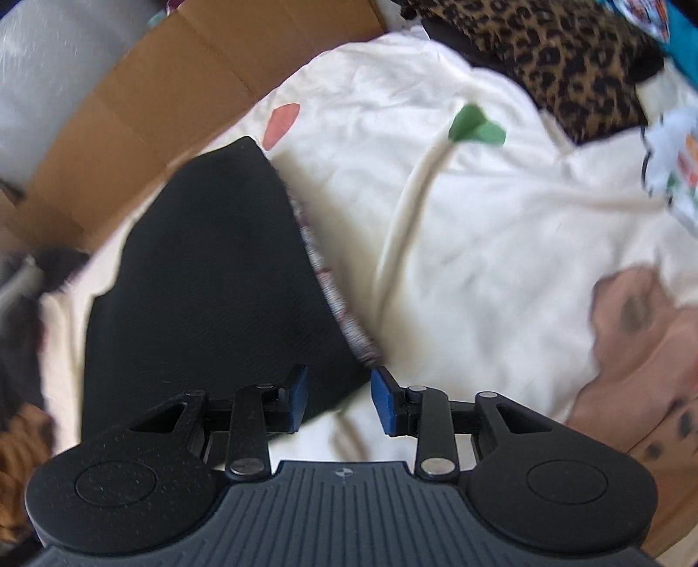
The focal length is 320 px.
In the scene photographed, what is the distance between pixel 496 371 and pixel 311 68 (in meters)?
0.408

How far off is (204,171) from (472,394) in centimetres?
28.4

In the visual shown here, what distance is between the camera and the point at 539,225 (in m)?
0.171

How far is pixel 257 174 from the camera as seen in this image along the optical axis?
0.248 meters

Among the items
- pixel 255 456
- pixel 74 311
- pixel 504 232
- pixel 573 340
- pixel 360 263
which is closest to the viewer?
pixel 255 456

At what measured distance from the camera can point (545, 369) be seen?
0.468 feet

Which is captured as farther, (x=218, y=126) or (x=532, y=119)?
(x=218, y=126)

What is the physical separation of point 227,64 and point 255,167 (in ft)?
0.884

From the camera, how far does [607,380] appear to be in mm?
123

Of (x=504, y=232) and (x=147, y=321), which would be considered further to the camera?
(x=147, y=321)

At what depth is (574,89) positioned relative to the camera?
0.167m

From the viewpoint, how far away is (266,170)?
24.7 centimetres

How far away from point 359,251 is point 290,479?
7.20 inches

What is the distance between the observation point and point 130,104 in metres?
0.363

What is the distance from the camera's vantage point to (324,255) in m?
0.233

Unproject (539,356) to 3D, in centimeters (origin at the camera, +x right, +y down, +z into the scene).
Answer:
(10.2, 3.0, 14.7)

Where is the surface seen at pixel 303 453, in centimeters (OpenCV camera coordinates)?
(-2.7, 9.7, 18.4)

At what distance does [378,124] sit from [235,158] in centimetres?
13.5

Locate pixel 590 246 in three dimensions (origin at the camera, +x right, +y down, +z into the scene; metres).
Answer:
(0.146, -0.031, 0.152)

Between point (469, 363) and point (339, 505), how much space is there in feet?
0.446

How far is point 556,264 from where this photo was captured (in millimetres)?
160

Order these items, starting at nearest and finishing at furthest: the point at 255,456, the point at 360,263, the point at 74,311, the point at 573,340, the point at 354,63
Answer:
1. the point at 255,456
2. the point at 573,340
3. the point at 360,263
4. the point at 354,63
5. the point at 74,311

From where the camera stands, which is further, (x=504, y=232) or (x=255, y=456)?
(x=504, y=232)
